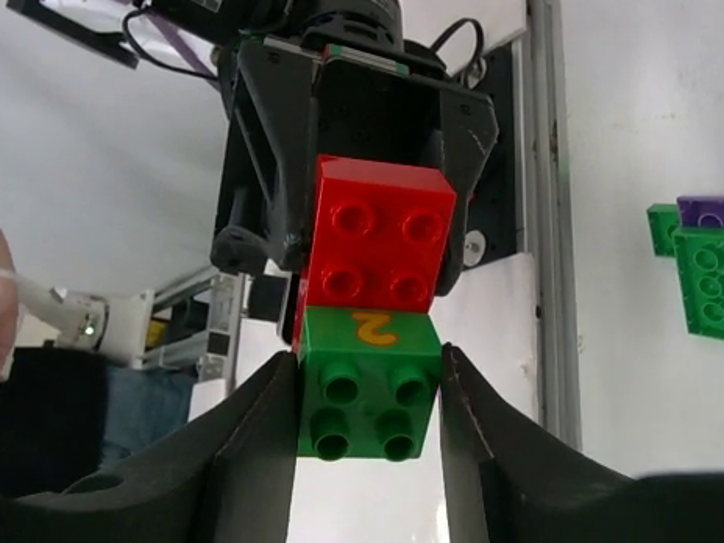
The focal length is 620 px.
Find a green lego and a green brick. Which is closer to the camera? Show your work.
Green lego: at (370, 362), depth ≈ 13.1 cm
Green brick: at (710, 253), depth ≈ 31.5 cm
Depths: 13.1 < 31.5
Closer: green lego
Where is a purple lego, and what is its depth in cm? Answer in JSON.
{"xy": [696, 211], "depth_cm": 32.3}
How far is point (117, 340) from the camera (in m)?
1.075
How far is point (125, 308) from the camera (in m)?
1.098
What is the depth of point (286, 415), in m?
0.122
